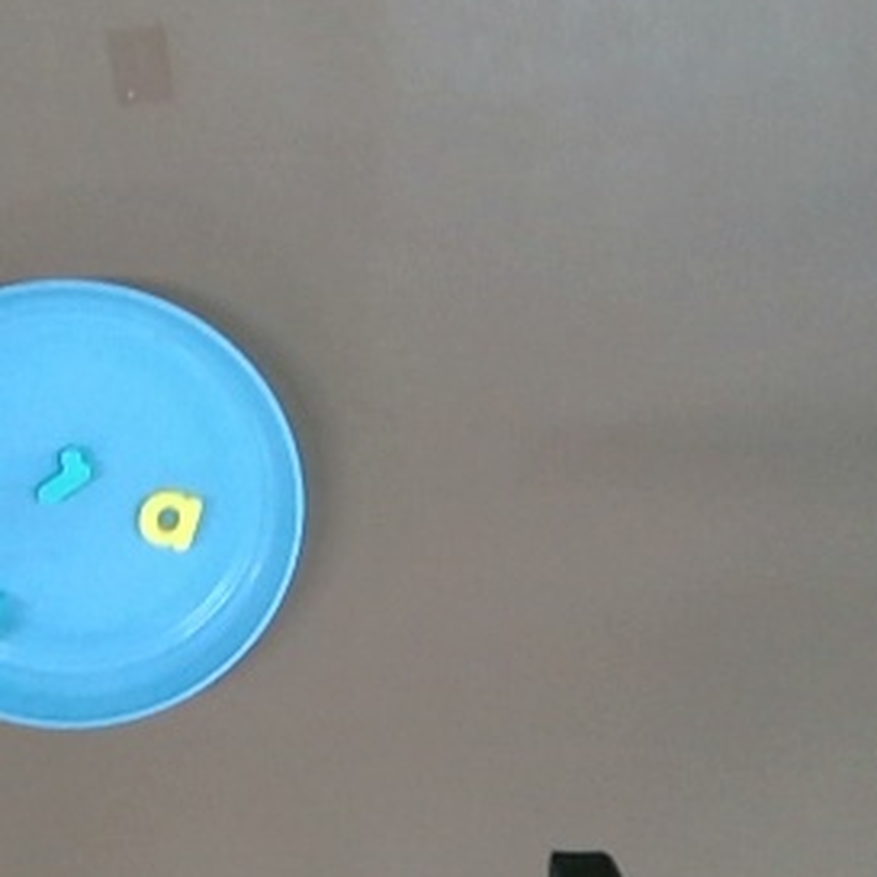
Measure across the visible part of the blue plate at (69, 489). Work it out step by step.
Actual span ≈ 19.7 cm
Edges: (67, 281), (67, 727)
Span in the image = 727 − 281 = 446 px
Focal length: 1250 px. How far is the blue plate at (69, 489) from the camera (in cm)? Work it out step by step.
Distance from the camera = focal length × actual span / span in the image = 1250 × 19.7 / 446 = 55.2 cm
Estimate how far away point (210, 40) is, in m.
0.502
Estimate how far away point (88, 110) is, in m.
0.505
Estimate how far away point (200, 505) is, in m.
0.547
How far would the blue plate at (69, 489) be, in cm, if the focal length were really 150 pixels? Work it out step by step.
Distance from the camera = focal length × actual span / span in the image = 150 × 19.7 / 446 = 6.6 cm
